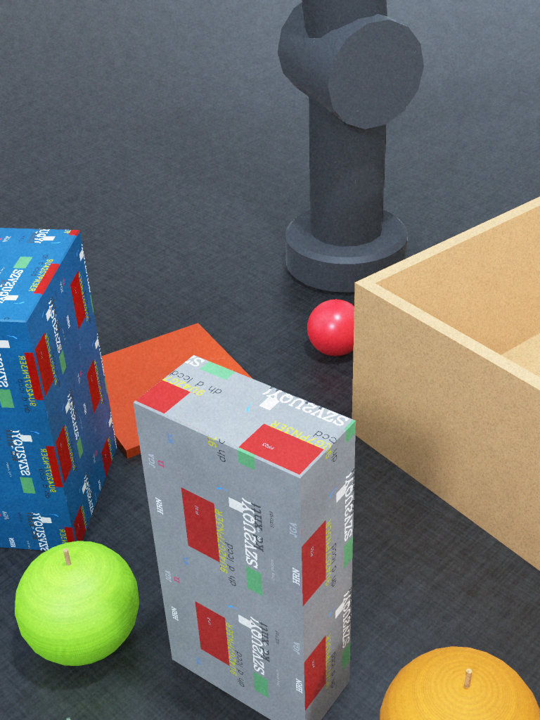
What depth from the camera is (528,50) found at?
1272 mm

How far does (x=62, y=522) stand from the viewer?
55.6 centimetres

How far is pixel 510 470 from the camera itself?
1.749ft

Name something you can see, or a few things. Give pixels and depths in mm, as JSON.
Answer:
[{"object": "box", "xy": [252, 535], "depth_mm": 401}]

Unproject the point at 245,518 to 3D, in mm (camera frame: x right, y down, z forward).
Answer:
(-10, 66, 397)

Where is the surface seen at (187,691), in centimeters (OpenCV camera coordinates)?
(-4.3, 17.1, 49.0)

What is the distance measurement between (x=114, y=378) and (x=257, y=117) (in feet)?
1.712

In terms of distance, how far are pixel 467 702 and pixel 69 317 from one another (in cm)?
29.3

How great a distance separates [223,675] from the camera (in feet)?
1.576

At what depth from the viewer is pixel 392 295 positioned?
0.567 metres

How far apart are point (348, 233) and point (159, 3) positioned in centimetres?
89.8

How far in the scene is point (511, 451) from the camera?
20.70 inches

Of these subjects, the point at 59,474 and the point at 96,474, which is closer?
the point at 59,474

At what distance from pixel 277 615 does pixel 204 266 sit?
46.7cm

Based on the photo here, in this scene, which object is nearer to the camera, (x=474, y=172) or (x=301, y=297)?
(x=301, y=297)

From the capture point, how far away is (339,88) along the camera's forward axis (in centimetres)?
68.8

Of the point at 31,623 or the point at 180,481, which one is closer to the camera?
the point at 180,481

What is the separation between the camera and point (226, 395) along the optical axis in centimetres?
40.3
